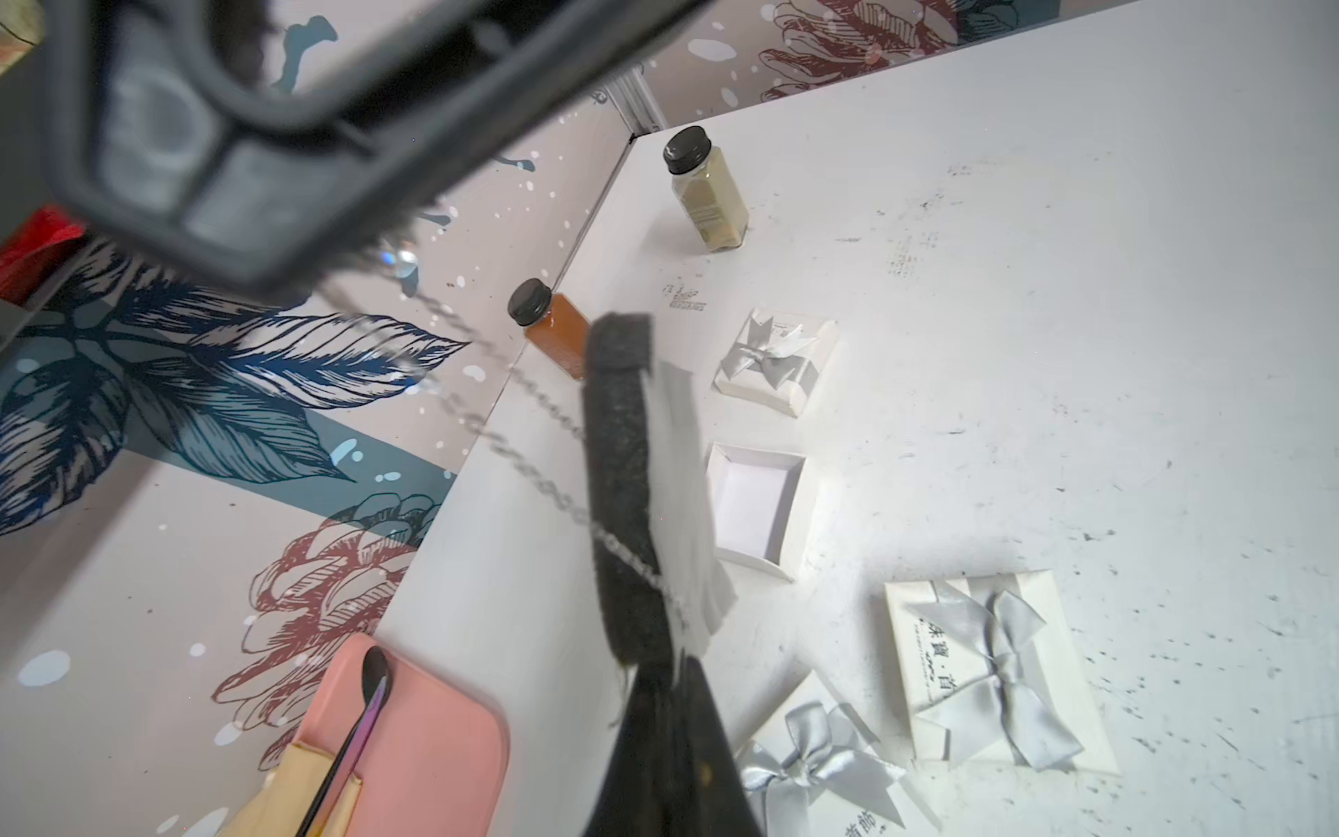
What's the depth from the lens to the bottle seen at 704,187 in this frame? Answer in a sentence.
The depth of the bottle seen at 704,187 is 42.7 cm.
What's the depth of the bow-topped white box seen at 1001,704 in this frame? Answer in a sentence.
The depth of the bow-topped white box seen at 1001,704 is 20.1 cm.
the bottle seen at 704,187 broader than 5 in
no
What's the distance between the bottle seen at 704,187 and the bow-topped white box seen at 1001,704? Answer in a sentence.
The distance from the bottle seen at 704,187 to the bow-topped white box seen at 1001,704 is 39.7 cm.
